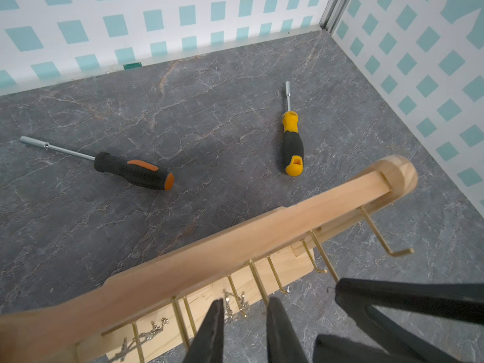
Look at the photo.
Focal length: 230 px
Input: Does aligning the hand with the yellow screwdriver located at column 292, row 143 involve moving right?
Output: Yes
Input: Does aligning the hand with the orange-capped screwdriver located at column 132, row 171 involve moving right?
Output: No
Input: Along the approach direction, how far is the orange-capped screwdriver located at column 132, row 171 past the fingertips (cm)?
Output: Approximately 19.4 cm
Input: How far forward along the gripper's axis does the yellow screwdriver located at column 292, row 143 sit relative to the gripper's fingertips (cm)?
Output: Approximately 27.9 cm
